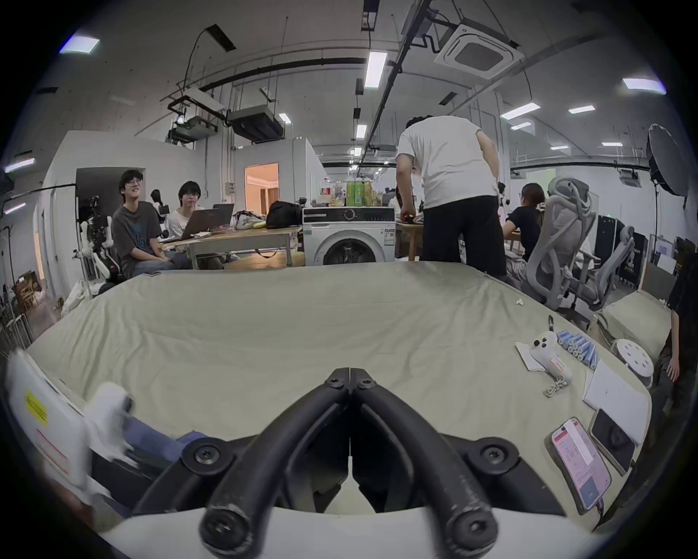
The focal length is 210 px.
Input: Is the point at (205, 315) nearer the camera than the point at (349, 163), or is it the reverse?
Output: The point at (205, 315)
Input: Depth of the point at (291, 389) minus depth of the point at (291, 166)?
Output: -198.8 inches
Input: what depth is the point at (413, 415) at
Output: 2.5 inches
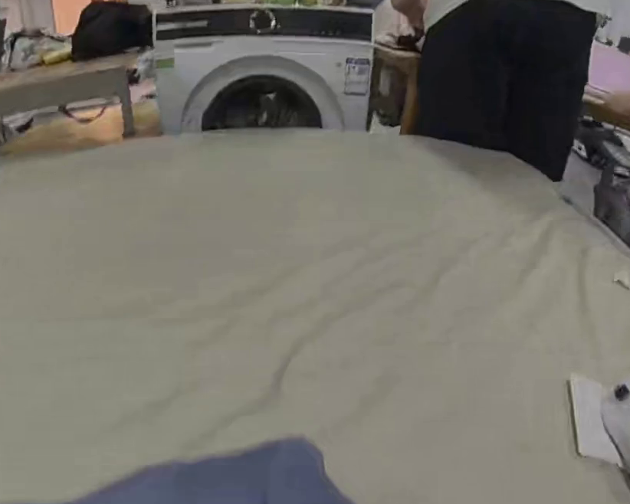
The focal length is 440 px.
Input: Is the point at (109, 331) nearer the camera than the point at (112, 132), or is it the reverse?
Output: The point at (109, 331)
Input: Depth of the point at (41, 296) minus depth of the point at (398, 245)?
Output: -4.7 inches
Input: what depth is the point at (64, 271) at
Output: 16.6 inches
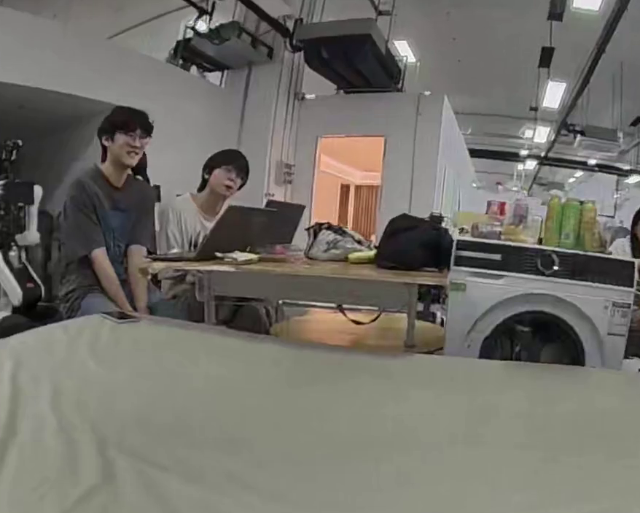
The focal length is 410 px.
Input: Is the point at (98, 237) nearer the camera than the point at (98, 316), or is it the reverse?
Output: The point at (98, 316)
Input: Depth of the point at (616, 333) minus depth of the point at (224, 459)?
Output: 22.2 inches
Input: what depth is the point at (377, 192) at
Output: 249.5 inches
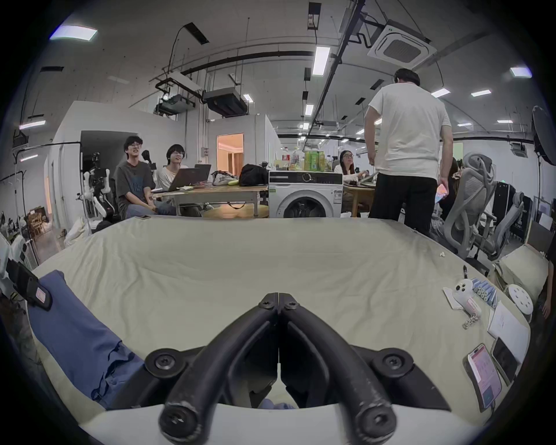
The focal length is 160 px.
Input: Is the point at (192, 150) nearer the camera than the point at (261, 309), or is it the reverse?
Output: The point at (261, 309)
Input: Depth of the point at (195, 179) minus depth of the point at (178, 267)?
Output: 35.6 inches
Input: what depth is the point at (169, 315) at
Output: 10.1 inches
